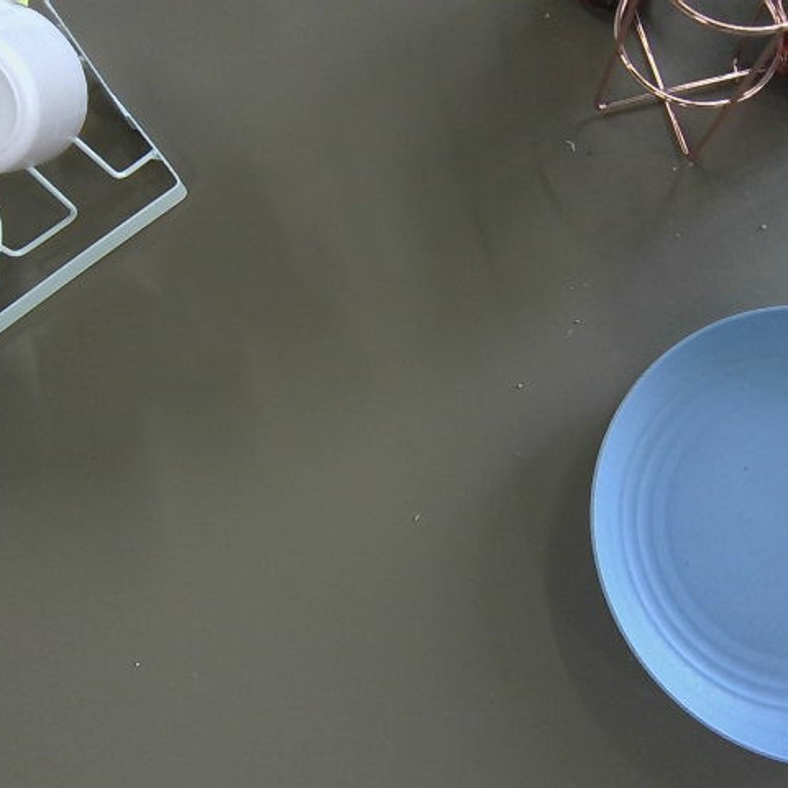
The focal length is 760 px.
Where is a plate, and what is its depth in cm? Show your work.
Pixel: (760, 483)
Edge pixels: (759, 311), (759, 752)
Apparent size = 752 − 311 = 441 px
True size ≈ 21.7 cm
Distance from the camera = focal length × true size ÷ apparent size = 760 × 21.7 ÷ 441 = 37.4 cm
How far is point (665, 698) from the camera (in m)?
0.387
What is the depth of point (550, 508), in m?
0.406
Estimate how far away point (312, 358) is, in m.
0.424
